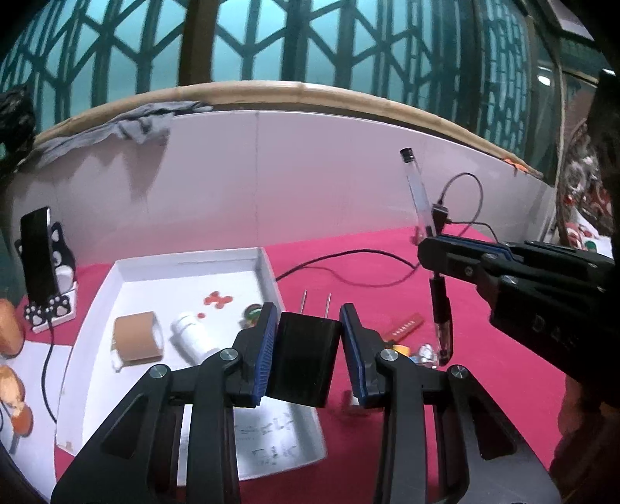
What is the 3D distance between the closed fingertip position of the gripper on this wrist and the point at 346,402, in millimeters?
147

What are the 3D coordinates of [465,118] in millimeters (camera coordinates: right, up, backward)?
(577, 496, -627)

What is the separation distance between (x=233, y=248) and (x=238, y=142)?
0.194 m

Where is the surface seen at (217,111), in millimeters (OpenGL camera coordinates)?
(-149, 238, -327)

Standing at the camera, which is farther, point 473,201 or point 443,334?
point 473,201

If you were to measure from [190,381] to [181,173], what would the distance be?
354mm

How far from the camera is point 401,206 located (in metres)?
0.539

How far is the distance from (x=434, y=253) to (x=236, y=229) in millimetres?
360

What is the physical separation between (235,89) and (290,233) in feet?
0.952

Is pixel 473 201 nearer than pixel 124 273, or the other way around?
pixel 124 273

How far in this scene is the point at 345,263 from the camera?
1.387 feet

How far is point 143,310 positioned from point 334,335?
29.7 centimetres

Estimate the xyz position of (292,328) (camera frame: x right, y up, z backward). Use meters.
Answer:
(-0.007, -0.034, -0.107)

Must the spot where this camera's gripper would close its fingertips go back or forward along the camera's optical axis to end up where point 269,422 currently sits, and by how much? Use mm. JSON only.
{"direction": "forward", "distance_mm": 51}

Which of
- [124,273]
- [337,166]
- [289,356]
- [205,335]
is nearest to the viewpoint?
[289,356]

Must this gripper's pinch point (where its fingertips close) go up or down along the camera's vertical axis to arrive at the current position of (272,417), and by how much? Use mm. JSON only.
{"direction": "down", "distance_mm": 118}

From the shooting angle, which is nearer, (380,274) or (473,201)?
(380,274)

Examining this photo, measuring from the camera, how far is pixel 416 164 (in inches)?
5.26

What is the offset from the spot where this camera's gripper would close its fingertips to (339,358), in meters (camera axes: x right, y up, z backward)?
(0.038, -0.086, -0.129)

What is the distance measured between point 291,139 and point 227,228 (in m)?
0.192

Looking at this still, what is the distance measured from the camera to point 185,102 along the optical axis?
0.286m

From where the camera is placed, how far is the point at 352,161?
434 millimetres

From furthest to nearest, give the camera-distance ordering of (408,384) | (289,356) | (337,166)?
(337,166)
(289,356)
(408,384)

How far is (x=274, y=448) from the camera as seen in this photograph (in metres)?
0.159

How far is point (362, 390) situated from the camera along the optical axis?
6.8 cm

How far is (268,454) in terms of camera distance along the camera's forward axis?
152mm

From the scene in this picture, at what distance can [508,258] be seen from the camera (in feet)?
0.310
